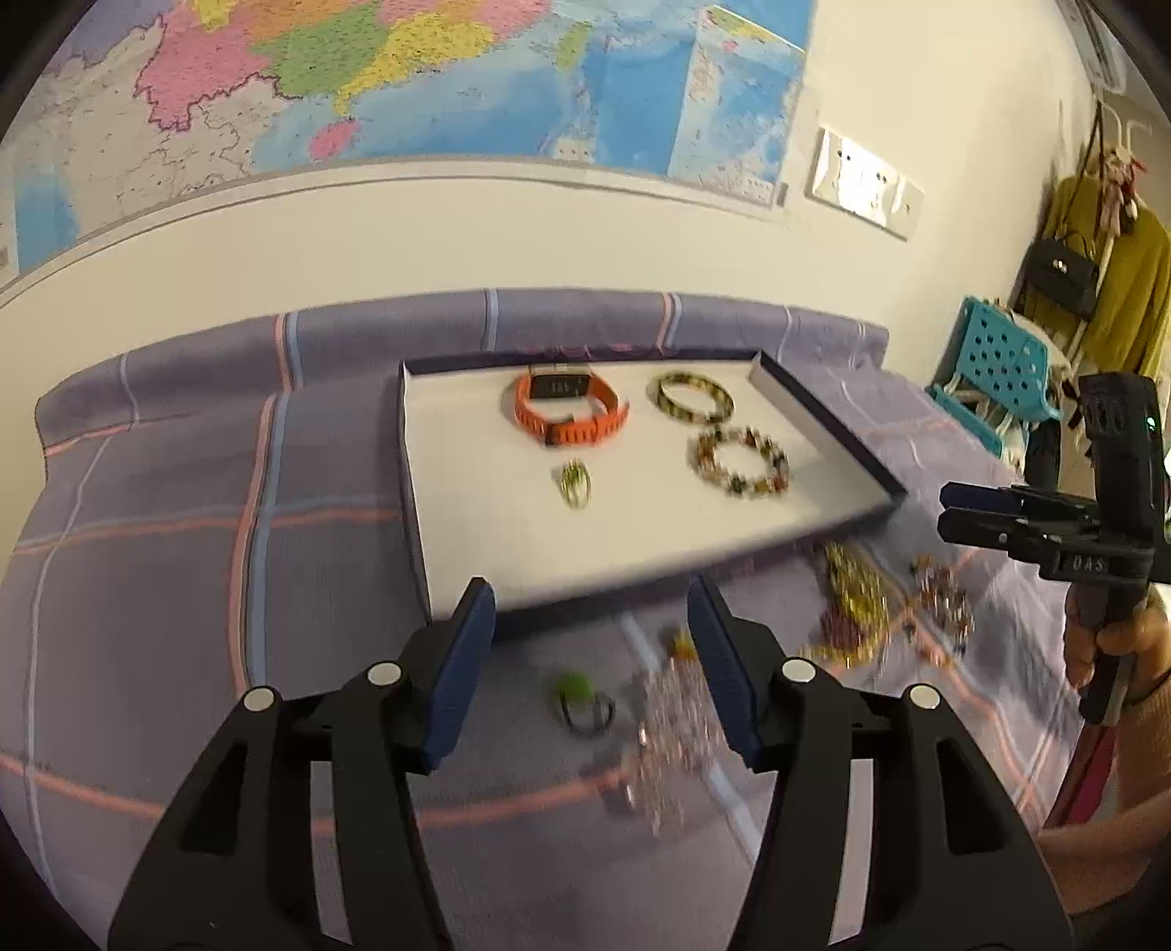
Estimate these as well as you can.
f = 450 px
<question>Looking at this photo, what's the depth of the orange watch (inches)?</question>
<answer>Approximately 11.7 inches</answer>
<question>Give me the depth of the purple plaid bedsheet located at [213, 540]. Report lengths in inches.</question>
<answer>Approximately 6.7 inches</answer>
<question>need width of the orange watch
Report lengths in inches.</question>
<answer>Approximately 2.8 inches</answer>
